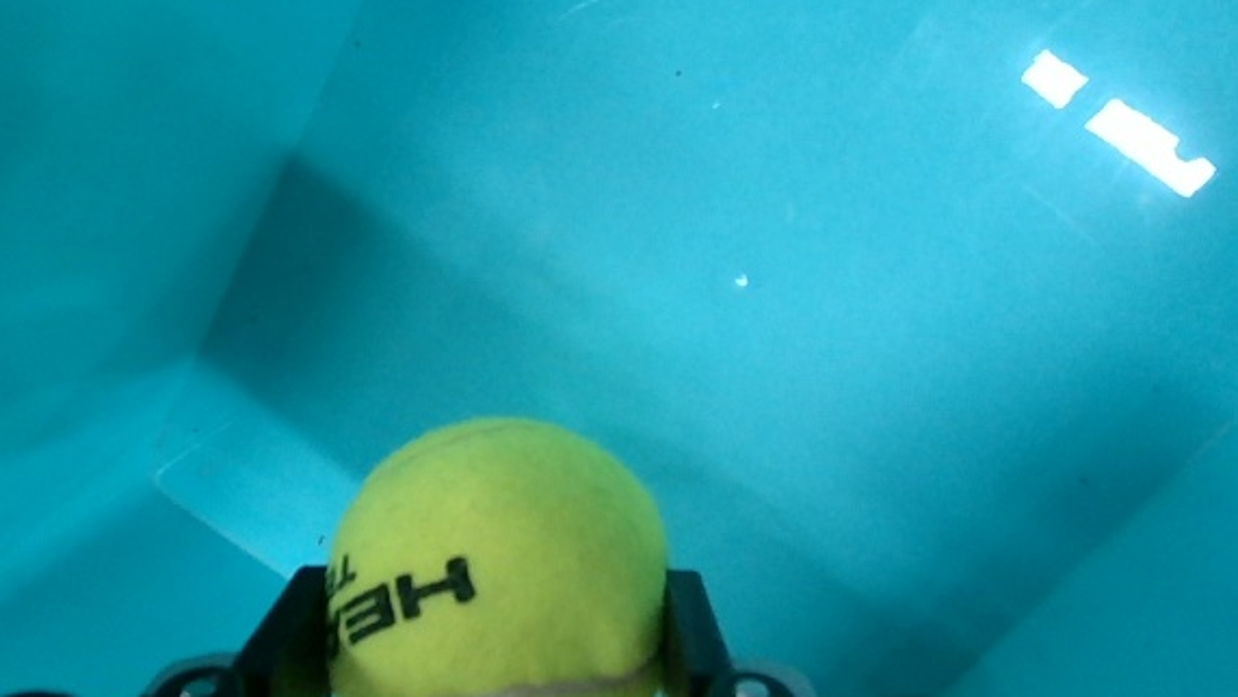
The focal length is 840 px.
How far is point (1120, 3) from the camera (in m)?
0.166
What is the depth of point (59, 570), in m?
0.217
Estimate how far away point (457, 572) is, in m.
0.127
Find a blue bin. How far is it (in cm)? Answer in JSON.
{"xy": [773, 139], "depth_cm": 18.8}
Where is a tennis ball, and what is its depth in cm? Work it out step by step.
Location: (498, 563)
Edges: (330, 611), (661, 611)
Span in pixels = 661 - 330 = 331 px
Actual span: about 5.4 cm
Distance from the camera = focal length * actual span / span in pixels = 840 * 5.4 / 331 = 13.7 cm
